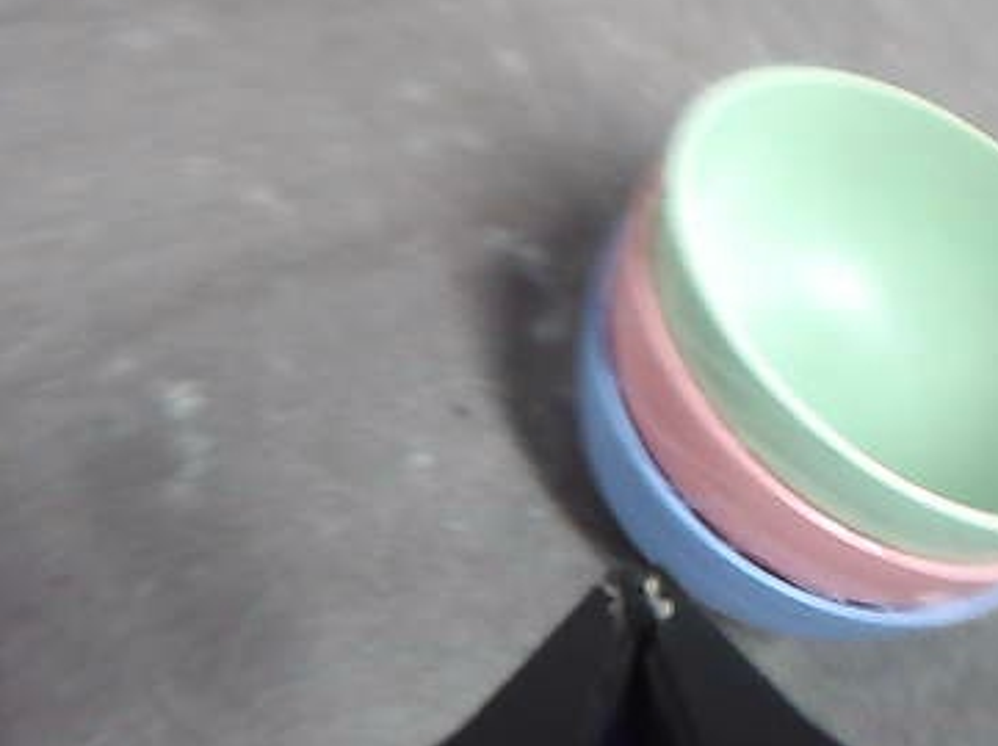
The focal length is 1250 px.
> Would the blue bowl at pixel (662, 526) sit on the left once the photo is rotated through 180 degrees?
yes
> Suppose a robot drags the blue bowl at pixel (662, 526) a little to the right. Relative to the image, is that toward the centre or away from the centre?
away from the centre
